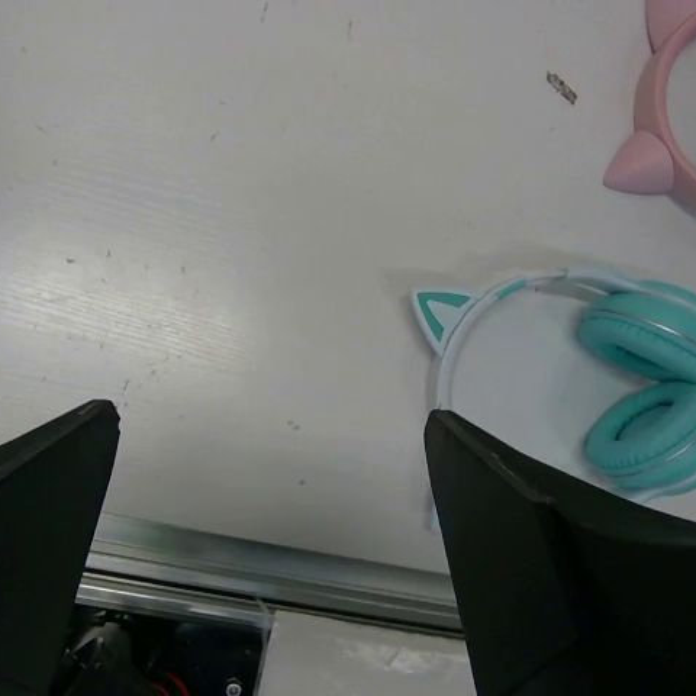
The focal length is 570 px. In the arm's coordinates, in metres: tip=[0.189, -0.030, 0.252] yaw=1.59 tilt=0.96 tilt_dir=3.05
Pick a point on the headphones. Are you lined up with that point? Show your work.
Headphones: pixel (647, 384)
Where the gripper would land if lowered straight down: (229, 402)
Offset right in the picture ≈ 0.322 m
Offset up in the picture ≈ 0.016 m
Picture right, in the arm's axes = (cos(yaw), sin(yaw)) = (cos(1.59), sin(1.59)) = (-0.019, 1.000)
Picture up, in the arm's axes = (-sin(yaw), cos(yaw)) = (-1.000, -0.019)
Move = offset right × picture right + offset up × picture up = 0.322 × (-0.019, 1.000) + 0.016 × (-1.000, -0.019) = (-0.022, 0.322) m
Goal = tip + move = (0.189, -0.030) + (-0.022, 0.322) = (0.167, 0.292) m
Length of the move = √((-0.022)² + 0.322²) = 0.323 m
Lined up (within 0.02 m)? 0.323 ≥ 0.02, so no
